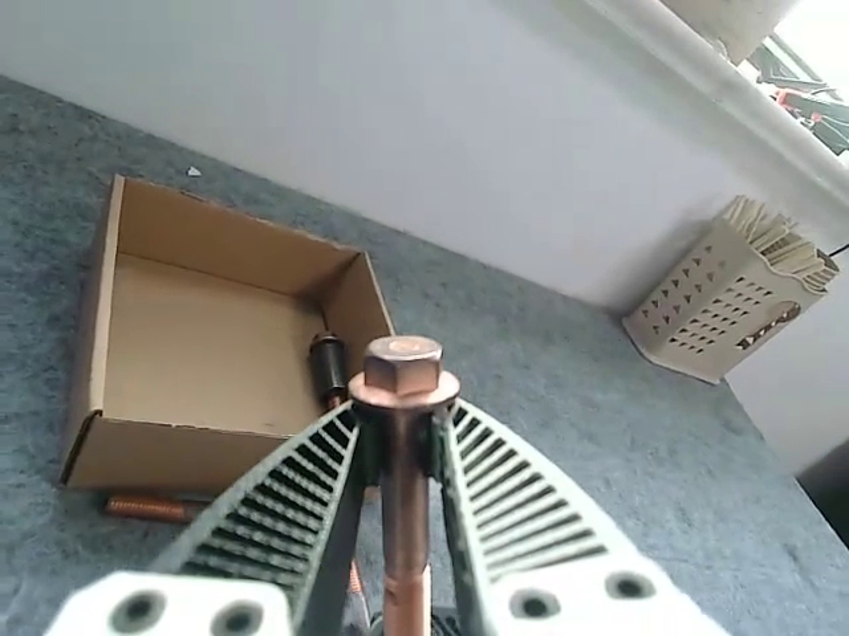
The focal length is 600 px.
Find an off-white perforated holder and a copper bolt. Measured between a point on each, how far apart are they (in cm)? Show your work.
Off-white perforated holder: pixel (723, 300), depth ~ 60.9 cm
Copper bolt: pixel (405, 494), depth ~ 11.4 cm
Gap in the image plane ~ 31.2 cm
Depth gap = 60.9 - 11.4 = 49.5 cm
Straight-line distance = sqrt(gap in the image plane**2 + depth gap**2) = sqrt(31.2**2 + 49.5**2) = 58.5 cm
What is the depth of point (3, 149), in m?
0.350
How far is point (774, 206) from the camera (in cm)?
63.9
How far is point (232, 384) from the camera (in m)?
0.319
